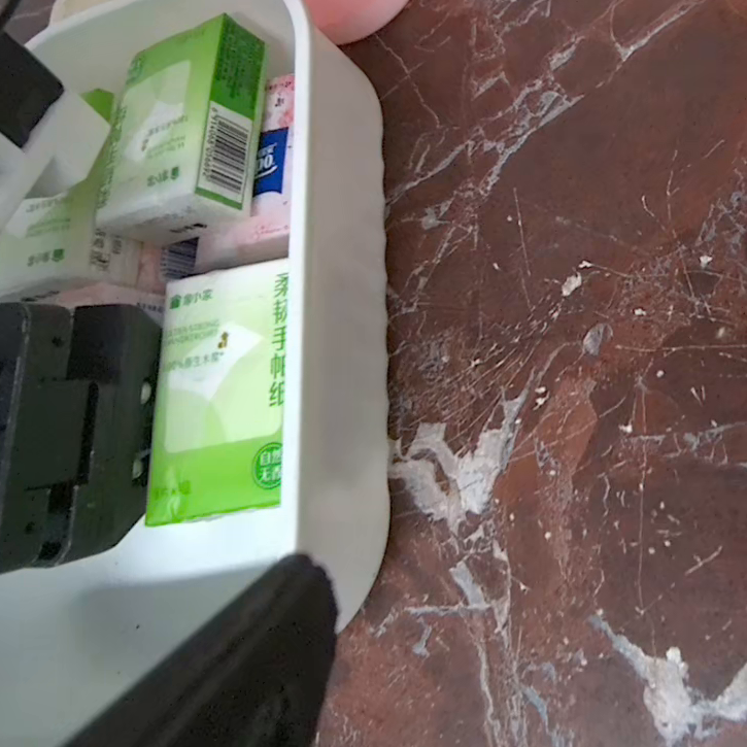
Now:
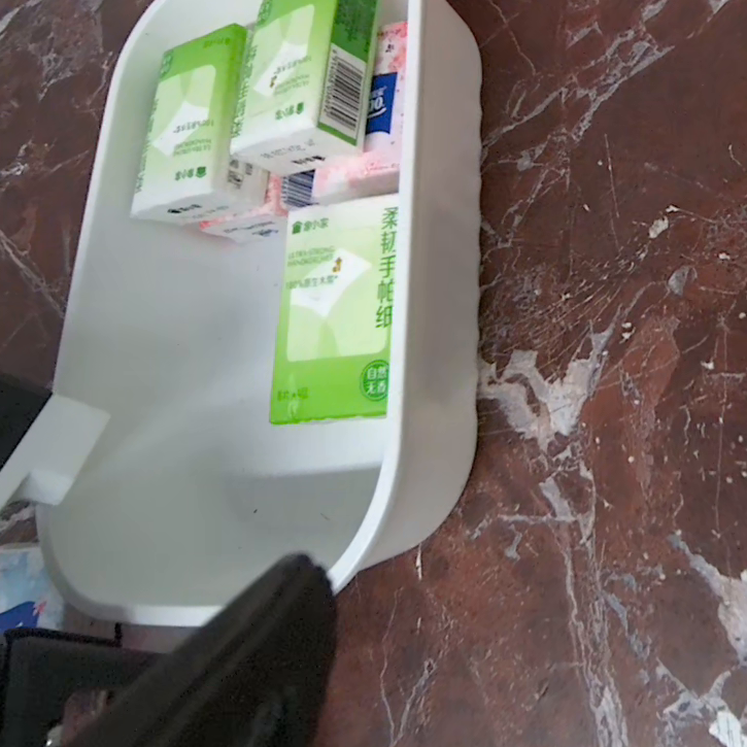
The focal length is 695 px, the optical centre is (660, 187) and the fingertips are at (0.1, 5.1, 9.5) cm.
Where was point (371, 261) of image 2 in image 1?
[262, 333]
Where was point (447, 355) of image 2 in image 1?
[352, 432]
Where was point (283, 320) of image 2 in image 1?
[162, 407]
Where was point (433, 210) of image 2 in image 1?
[330, 274]
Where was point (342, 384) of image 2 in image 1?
[231, 474]
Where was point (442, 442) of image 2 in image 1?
[348, 529]
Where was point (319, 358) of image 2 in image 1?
[204, 446]
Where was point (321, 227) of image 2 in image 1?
[205, 299]
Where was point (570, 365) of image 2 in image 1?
[481, 436]
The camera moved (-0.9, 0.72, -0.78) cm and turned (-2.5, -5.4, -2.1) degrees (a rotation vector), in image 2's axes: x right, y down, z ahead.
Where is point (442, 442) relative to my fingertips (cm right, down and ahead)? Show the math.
Same point in image 1: (348, 529)
Lens distortion: small
With the camera's turn undone = (348, 529) rotated by (2.5, 5.4, 2.1) degrees = (418, 471)
Shift in y = 471 - 442 = 29 px
Pixels from centre = 471 - 187 = 284 px
Depth = (focal length * move down - pixels from centre * move ahead) / shift = (695 * 0.72 - 284 * (-0.78)) / 29 = (500.4 - (-221.52)) / 29 = 721.92 / 29 = 24.9 cm
Right of the camera: about -7.8 cm
Down from the camera: about 8.5 cm
From the fingertips = (right, down, depth) - fingertips = (-7.8, 8.5, 24.9) - (0.1, 5.1, 9.5) = (-7.9, 3.4, 15.4) cm
Would closing now pinch that exact spot? no
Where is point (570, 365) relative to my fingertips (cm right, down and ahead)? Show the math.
Same point in image 1: (481, 436)
Lens distortion: small
With the camera's turn undone = (481, 436) rotated by (2.5, 5.4, 2.1) degrees = (543, 392)
Shift in x = 543 - 570 = -27 px
Pixels from centre = 543 - 660 = -117 px
Depth = (focal length * move right - pixels from centre * move ahead) / shift = (695 * (-0.9) - (-117) * (-0.78)) / (-27) = (-625.5 - 91.26) / (-27) = -716.76 / (-27) = 26.5 cm
Right of the camera: about -3.5 cm
Down from the camera: about 6.3 cm
From the fingertips = (right, down, depth) - fingertips = (-3.5, 6.3, 26.5) - (0.1, 5.1, 9.5) = (-3.6, 1.2, 17.0) cm
Would closing now pinch that exact spot? no
